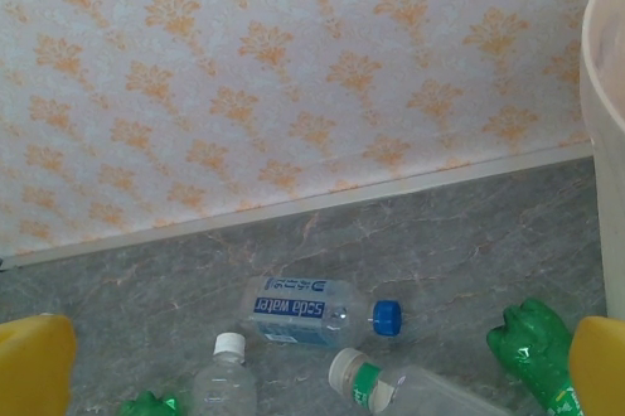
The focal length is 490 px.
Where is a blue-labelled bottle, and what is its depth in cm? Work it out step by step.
Location: (294, 310)
Endpoints: (241, 304), (400, 321)
Span in the image = sqrt((400 - 241)^2 + (321 - 304)^2) = 160 px
True span ≈ 16.2 cm
Distance from the camera = focal length * true span / span in the image = 490 * 16.2 / 160 = 49.6 cm
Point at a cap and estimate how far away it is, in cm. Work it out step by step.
Location: (386, 309)
Endpoints: (387, 300), (387, 335)
Span in the image = 335 - 300 = 35 px
True span ≈ 3.2 cm
Distance from the camera = focal length * true span / span in the image = 490 * 3.2 / 35 = 44.8 cm
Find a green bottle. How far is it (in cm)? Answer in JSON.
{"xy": [532, 344], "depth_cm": 38.1}
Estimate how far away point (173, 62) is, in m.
0.515
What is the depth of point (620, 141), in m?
0.197
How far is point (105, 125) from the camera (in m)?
0.590
